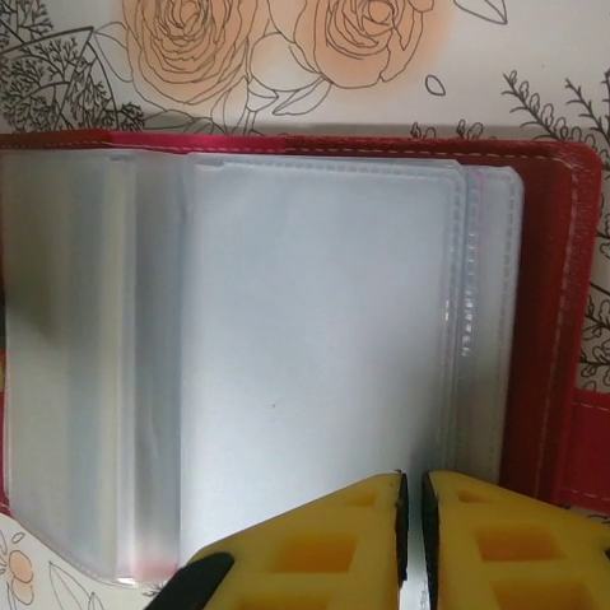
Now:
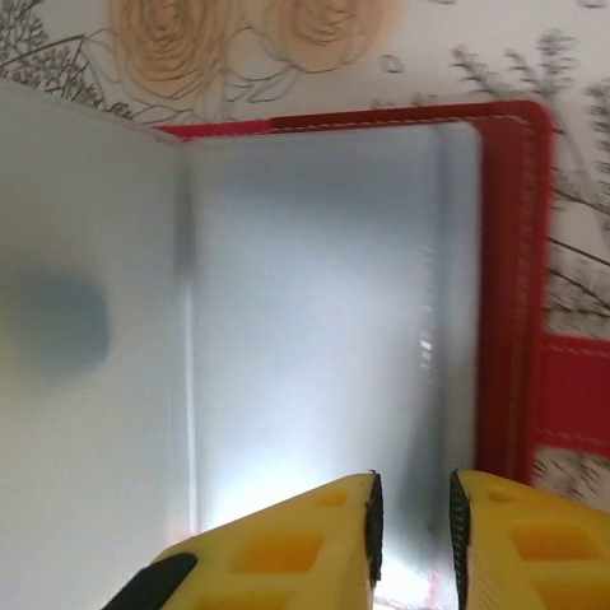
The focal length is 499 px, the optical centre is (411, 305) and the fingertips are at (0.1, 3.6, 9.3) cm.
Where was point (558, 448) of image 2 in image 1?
[586, 510]
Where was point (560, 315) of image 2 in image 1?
[606, 369]
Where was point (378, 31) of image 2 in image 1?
[423, 48]
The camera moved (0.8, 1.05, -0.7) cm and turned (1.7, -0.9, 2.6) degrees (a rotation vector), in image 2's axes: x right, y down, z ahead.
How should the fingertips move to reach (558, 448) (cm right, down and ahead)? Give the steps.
In image 1: (586, 510)
Lens distortion: small
Corrected for the turn = (586, 510) rotated by (-1.7, 0.9, -2.6) degrees = (607, 520)
Shift in y = 520 − 448 = 72 px
Pixels from centre = 520 − 305 = 215 px
Depth = (focal length × move down − pixels from centre × move ahead) ÷ shift = (499 × 1.05 − 215 × (-0.7)) ÷ 72 = (523.95 − (-150.5)) ÷ 72 = 674.45 ÷ 72 = 9.4 cm
Right of the camera = (x − centre x) × depth ÷ focal length = (558 − 411) × 9.4 ÷ 499 = 2.8 cm
Down from the camera = (y − centre y) × depth ÷ focal length = (448 − 305) × 9.4 ÷ 499 = 2.7 cm
Offset = (right, down, depth) − fingertips = (2.8, 2.7, 9.4) − (0.1, 3.6, 9.3) = (2.7, -0.9, 0.1) cm
Between the fingers? maybe
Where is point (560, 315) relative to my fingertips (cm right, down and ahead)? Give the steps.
In image 1: (606, 369)
Lens distortion: small
Corrected for the turn = (606, 369) rotated by (-1.7, 0.9, -2.6) degrees = (619, 375)
Shift in y = 375 − 315 = 60 px
Pixels from centre = 375 − 305 = 70 px
Depth = (focal length × move down − pixels from centre × move ahead) ÷ shift = (499 × 1.05 − 70 × (-0.7)) ÷ 60 = (523.95 − (-49)) ÷ 60 = 572.95 ÷ 60 = 9.5 cm
Right of the camera = (x − centre x) × depth ÷ focal length = (560 − 411) × 9.5 ÷ 499 = 2.8 cm
Down from the camera = (y − centre y) × depth ÷ focal length = (315 − 305) × 9.5 ÷ 499 = 0.2 cm
Offset = (right, down, depth) − fingertips = (2.8, 0.2, 9.5) − (0.1, 3.6, 9.3) = (2.7, -3.4, 0.2) cm
Between the fingers? no
